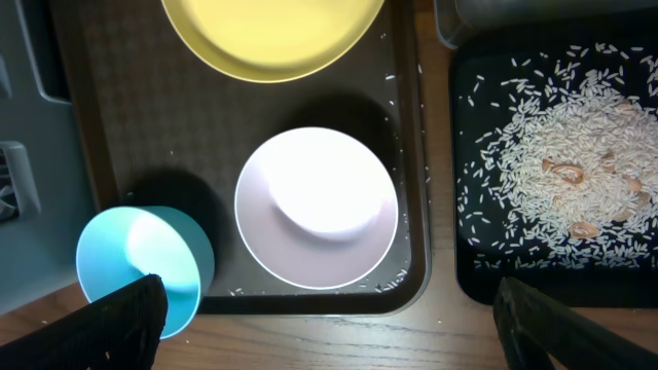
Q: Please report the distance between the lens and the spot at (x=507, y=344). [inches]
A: 3.5
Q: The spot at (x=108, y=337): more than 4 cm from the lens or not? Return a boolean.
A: True
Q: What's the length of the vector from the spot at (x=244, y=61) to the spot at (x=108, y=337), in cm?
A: 24.2
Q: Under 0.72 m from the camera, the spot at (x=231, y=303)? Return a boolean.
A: True
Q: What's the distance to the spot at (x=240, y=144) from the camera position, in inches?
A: 11.4
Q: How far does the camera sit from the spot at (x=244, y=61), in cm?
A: 27.3
